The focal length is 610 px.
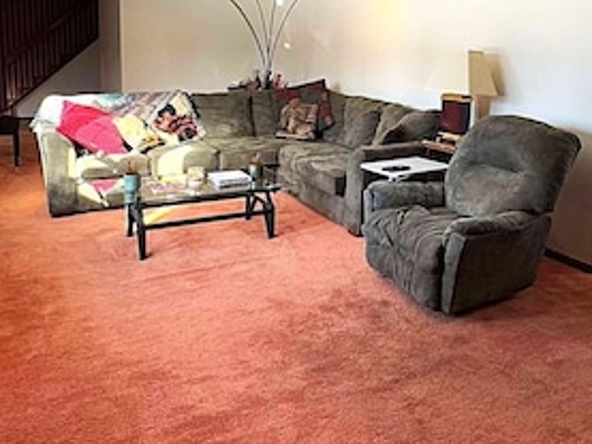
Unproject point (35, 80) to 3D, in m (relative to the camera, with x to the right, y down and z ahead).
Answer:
(-3.97, -2.22, 9.19)

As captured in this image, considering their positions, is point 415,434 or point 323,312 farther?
point 323,312

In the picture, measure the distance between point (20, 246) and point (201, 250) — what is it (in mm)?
1157

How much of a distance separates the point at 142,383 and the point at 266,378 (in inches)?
19.0

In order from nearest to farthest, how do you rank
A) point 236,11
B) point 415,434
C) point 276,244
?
point 415,434 < point 276,244 < point 236,11

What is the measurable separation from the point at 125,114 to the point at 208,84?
264 centimetres

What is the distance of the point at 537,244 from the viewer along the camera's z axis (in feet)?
10.4

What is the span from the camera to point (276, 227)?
4.35m

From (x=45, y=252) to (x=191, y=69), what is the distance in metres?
3.97

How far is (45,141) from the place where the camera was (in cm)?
457

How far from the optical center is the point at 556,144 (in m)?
3.14

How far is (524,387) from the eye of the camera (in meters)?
2.50

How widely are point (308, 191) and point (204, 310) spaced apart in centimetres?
186

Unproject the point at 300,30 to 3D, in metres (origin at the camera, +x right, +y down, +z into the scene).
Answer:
(0.05, -2.19, 6.64)

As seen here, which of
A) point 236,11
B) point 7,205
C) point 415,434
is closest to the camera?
point 415,434

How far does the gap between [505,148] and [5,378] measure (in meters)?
2.64

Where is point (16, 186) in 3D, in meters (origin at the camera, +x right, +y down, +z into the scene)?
(-2.46, -0.35, 5.49)

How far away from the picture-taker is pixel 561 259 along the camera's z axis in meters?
3.82

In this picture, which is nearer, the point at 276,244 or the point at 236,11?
the point at 276,244

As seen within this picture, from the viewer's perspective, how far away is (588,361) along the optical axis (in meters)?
2.67

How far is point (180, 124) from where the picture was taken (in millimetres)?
5189

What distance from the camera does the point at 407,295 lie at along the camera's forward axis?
3.26 meters

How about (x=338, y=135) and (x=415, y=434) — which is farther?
(x=338, y=135)
